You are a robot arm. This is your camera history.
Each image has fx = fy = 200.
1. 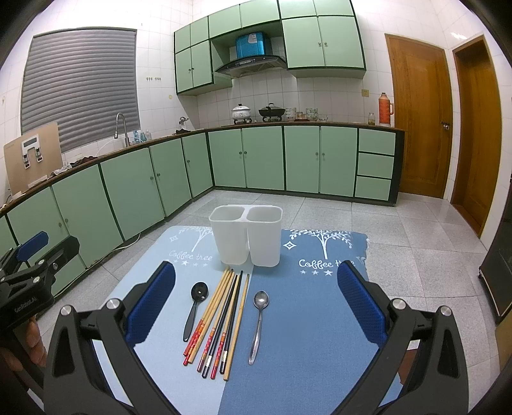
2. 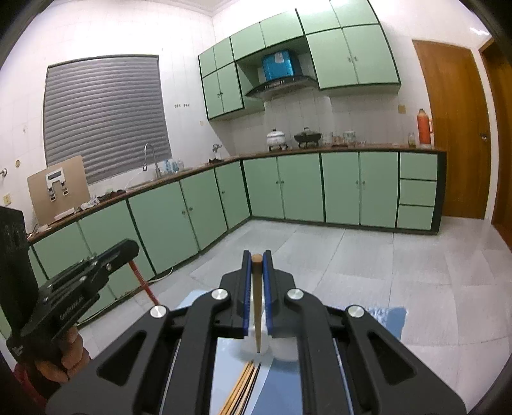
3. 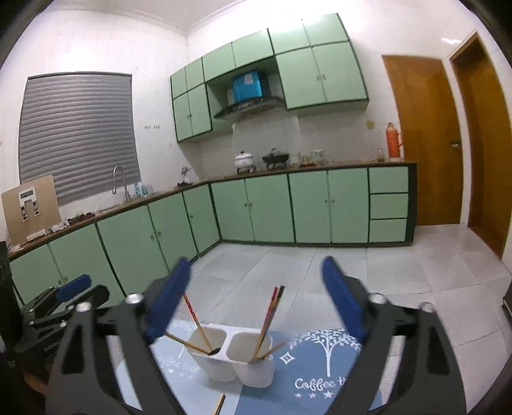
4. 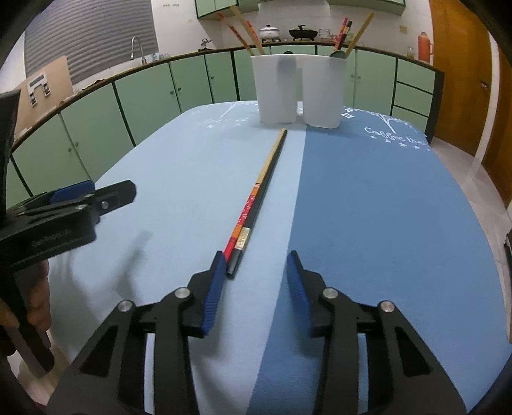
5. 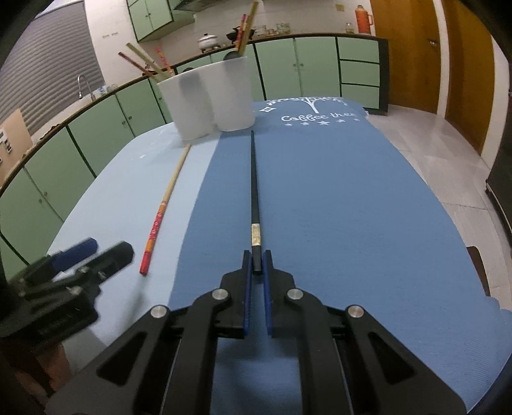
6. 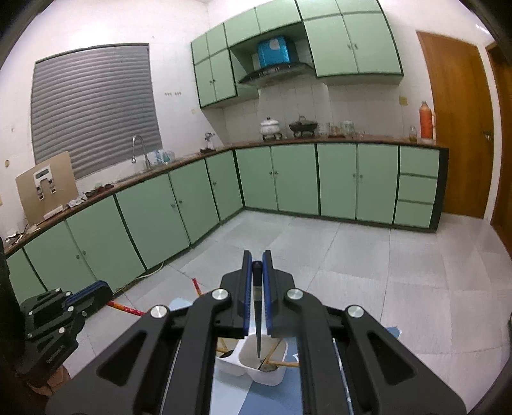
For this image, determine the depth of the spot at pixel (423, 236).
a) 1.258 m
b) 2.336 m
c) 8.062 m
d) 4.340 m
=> a) 1.258 m
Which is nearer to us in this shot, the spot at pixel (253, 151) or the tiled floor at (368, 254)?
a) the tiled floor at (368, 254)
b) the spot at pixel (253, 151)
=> a) the tiled floor at (368, 254)
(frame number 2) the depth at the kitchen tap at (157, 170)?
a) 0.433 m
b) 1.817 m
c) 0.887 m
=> b) 1.817 m
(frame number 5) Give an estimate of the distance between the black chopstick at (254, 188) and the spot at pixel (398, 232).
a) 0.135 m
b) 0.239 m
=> a) 0.135 m
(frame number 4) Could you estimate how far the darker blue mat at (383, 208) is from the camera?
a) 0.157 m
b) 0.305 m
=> a) 0.157 m
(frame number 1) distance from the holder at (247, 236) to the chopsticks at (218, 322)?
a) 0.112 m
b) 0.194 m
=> b) 0.194 m
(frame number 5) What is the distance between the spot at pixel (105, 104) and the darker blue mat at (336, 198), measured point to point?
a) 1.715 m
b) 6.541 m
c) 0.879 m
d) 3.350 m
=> a) 1.715 m
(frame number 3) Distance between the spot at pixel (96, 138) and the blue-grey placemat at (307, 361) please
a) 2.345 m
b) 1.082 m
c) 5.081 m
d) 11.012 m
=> a) 2.345 m
